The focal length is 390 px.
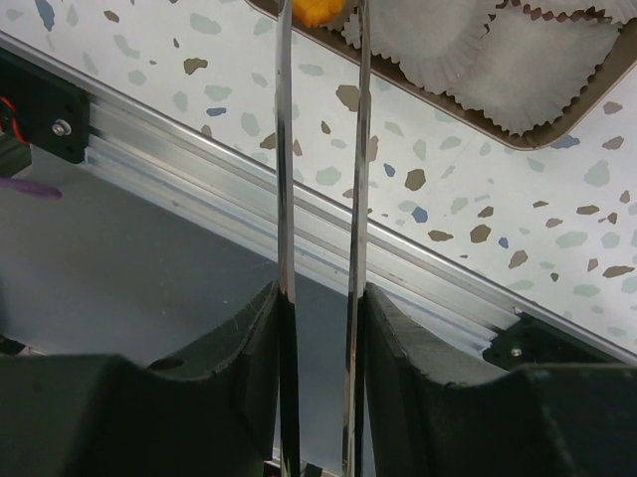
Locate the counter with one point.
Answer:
[438,149]

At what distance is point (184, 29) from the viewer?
254 mm

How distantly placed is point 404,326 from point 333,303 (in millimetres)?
296

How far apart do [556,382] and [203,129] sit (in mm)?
308

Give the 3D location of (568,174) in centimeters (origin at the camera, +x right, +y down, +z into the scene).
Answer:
(16.5, -4.8, 26.3)

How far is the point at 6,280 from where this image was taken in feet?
1.64

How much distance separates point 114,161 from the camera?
33.6 cm

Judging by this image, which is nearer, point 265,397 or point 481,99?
point 265,397

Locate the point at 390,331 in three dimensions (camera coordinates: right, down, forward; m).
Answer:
(0.016, 0.021, 0.096)

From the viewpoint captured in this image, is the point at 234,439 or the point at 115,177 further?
the point at 115,177

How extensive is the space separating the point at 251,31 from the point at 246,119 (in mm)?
61

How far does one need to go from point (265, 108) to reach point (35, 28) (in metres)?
0.17

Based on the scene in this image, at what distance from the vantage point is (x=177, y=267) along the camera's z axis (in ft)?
1.34

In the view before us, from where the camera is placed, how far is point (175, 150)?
0.32 m

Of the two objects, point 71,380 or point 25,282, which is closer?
point 71,380

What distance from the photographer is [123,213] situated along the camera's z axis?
1.226ft

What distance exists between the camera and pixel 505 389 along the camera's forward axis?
3.9cm

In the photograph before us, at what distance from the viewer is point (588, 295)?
32.6cm

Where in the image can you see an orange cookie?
[317,10]
